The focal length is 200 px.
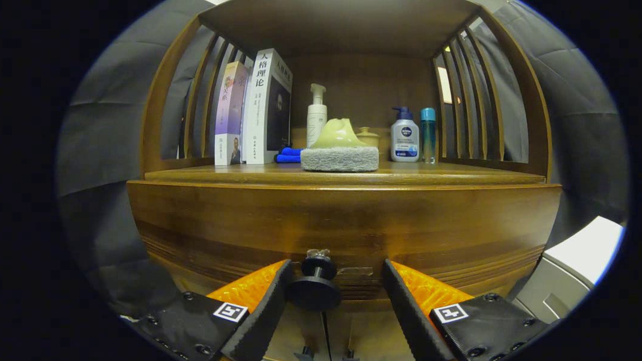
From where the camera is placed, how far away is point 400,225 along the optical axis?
0.140 meters

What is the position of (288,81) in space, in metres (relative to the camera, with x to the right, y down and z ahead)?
(-0.086, -0.271, 0.415)

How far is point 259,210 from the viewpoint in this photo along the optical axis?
154 millimetres

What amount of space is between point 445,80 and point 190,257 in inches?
25.73

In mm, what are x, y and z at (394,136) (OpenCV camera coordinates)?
(151, -106, 381)

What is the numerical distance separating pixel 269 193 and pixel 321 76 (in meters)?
0.466

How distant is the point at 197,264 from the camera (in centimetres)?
17.7

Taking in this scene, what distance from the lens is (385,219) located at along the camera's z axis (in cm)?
14.1

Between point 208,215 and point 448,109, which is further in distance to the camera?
point 448,109

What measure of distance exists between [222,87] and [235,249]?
32.7 centimetres

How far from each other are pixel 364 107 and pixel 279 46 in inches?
12.21

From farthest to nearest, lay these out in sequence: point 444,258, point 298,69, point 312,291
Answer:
1. point 298,69
2. point 444,258
3. point 312,291

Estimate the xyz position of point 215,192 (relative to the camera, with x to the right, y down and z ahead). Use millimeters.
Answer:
(-95, 11, 159)

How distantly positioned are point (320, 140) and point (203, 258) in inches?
7.47

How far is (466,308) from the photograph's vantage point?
0.051 m

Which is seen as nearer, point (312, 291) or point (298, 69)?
point (312, 291)

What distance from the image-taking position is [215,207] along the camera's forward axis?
0.161 meters

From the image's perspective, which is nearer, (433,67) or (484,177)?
(484,177)

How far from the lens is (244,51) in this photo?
39.7 cm

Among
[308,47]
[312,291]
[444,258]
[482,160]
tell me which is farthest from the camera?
[308,47]

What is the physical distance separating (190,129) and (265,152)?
6.26 inches

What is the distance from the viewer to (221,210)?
6.30 inches

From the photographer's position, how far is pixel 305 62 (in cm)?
47.2
